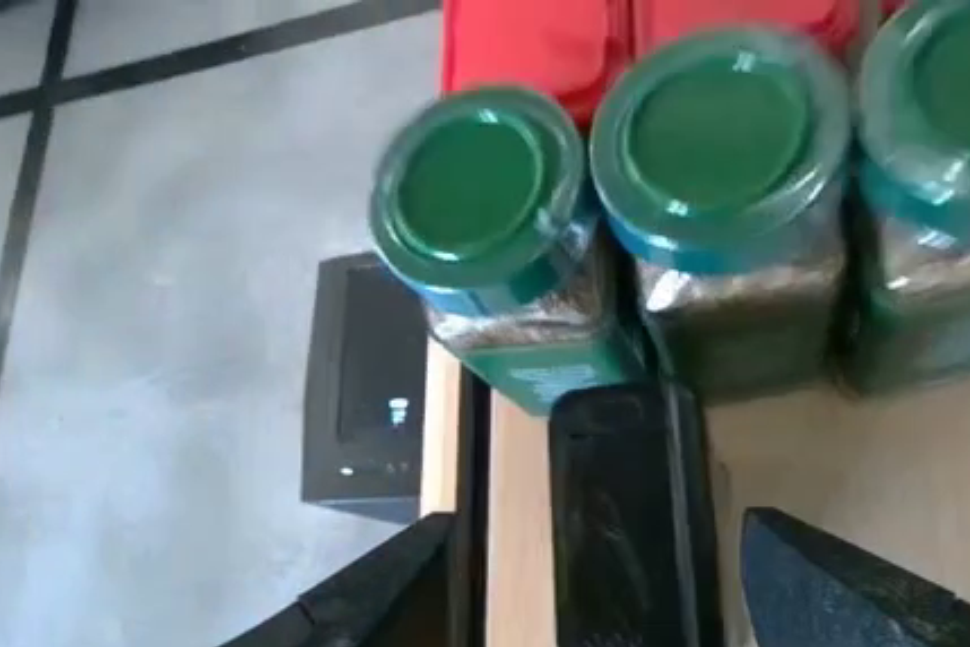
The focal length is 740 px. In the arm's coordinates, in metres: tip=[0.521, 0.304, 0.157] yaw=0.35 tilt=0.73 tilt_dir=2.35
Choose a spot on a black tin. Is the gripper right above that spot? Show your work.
Black tin: pixel (636, 530)
Spot straight below the gripper: (648, 560)
Error right in the image: about -0.002 m
Error up in the image: about 0.006 m
Image right, in the arm's axes = (cos(yaw), sin(yaw)) = (cos(0.35), sin(0.35)) = (0.939, 0.343)
Image up, in the arm's axes = (-sin(yaw), cos(yaw)) = (-0.343, 0.939)
Move = error right * image right + error up * image up = -0.002 * (0.939, 0.343) + 0.006 * (-0.343, 0.939) = (-0.004, 0.005) m
Target = tip + move = (0.521, 0.304) + (-0.004, 0.005) = (0.517, 0.309) m
Distance to move = sqrt((-0.004)^2 + 0.005^2) = 0.006 m
Lined up (within 0.02 m)? 0.006 < 0.02, so yes
